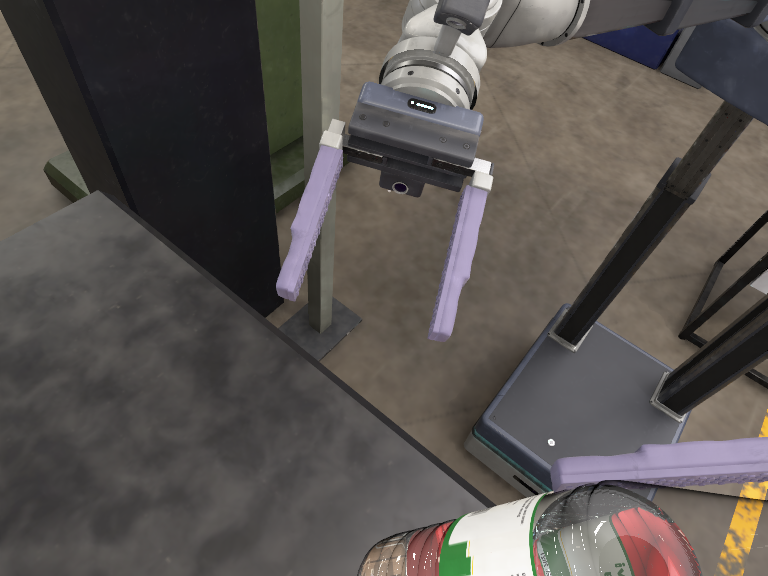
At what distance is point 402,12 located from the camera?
3383 millimetres

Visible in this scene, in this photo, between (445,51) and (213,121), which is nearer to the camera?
(445,51)

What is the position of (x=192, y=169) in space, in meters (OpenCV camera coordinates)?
(-0.438, -0.271, 1.146)

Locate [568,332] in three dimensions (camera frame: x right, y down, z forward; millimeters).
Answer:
(573, 138, 1558)

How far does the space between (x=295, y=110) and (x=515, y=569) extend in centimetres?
211.0

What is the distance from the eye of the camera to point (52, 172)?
200.2 centimetres

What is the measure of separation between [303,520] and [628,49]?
12.310 feet

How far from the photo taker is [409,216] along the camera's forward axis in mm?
2236

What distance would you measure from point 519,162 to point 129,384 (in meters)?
2.381

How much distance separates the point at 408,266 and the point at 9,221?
5.239ft

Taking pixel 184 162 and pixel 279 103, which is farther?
pixel 279 103

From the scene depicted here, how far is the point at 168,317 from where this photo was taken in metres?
0.534

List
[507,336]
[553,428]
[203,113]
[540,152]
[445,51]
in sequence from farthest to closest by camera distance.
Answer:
[540,152] → [507,336] → [553,428] → [203,113] → [445,51]

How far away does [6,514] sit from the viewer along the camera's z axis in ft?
1.343

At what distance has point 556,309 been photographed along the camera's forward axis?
6.596ft

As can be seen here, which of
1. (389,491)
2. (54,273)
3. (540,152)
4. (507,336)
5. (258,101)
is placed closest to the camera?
(389,491)

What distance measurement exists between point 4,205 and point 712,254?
10.038 feet

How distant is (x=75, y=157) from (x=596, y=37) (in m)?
3.389

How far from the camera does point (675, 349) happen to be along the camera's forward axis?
76.94 inches

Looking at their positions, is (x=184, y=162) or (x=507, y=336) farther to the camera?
(x=507, y=336)

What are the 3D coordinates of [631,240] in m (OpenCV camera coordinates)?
(0.607, -0.116, 1.228)

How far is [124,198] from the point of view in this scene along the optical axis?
41.79 inches

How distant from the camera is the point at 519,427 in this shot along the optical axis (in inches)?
55.74
